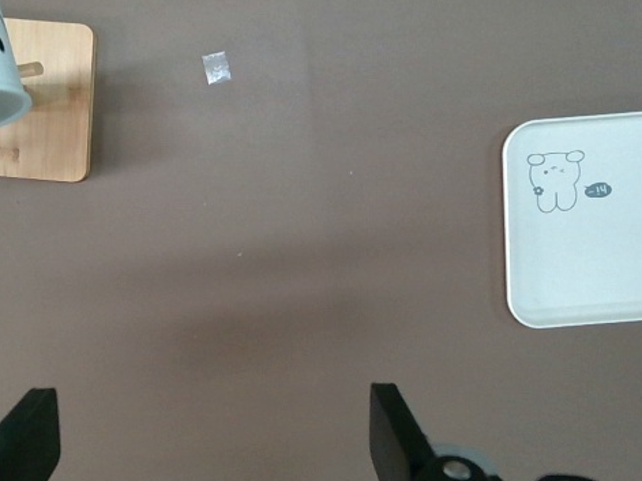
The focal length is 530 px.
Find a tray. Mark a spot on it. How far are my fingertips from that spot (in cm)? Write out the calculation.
Where the fingertips would meet: at (217, 397), depth ≈ 16.4 cm
Tray: at (593, 184), depth ≈ 54.8 cm
Ahead = object depth − fingertip depth = 54.8 − 16.4 = 38.4 cm
Right of the fingertips ≈ 36.9 cm
Down from the fingertips ≈ -7.6 cm
Total distance = √(ahead² + right² + down²) = √(38.4² + 36.9² + (-7.6)²) = 53.8 cm
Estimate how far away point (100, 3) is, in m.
0.534
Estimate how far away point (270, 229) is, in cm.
55.6
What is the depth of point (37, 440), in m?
0.135
